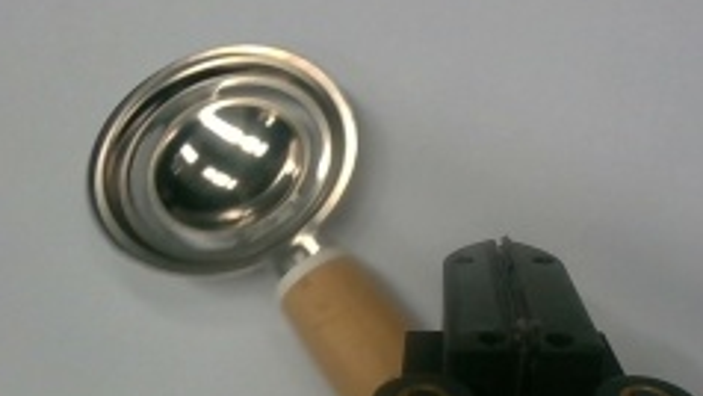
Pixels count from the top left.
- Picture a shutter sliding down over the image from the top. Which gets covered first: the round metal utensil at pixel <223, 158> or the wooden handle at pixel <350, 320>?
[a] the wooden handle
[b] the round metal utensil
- [b] the round metal utensil
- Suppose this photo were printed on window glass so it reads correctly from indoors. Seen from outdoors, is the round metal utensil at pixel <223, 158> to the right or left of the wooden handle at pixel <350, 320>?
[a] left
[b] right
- [b] right
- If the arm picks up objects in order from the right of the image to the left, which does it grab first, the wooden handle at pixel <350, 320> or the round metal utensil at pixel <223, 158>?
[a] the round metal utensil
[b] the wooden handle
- [b] the wooden handle
